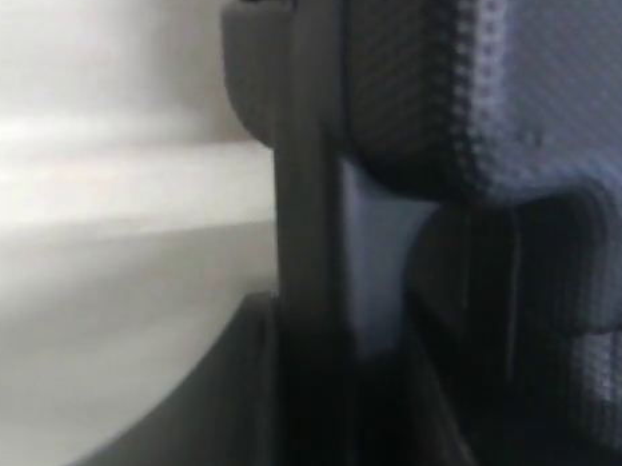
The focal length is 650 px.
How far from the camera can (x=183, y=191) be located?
16.7cm

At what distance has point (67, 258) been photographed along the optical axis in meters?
0.160

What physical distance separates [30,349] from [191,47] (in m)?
0.082

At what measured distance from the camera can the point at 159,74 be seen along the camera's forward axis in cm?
15.8

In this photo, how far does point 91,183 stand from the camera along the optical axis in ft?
0.519

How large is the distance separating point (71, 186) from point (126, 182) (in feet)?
0.040

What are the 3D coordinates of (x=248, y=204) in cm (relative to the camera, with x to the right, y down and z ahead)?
(-1.6, -0.7, 17.3)

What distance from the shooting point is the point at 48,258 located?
0.519ft

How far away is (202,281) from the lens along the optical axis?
0.572ft

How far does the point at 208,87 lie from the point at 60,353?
0.074 metres

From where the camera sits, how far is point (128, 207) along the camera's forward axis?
0.534 feet

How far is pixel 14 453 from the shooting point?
0.165m

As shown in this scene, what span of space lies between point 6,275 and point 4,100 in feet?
0.131

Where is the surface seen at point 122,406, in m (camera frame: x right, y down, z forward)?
(-0.048, 0.044, 0.174)

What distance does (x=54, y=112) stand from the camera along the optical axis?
5.96 inches

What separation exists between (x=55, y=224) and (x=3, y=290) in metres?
0.019

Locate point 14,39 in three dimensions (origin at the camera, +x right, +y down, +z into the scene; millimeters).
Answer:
(-65, -42, 145)
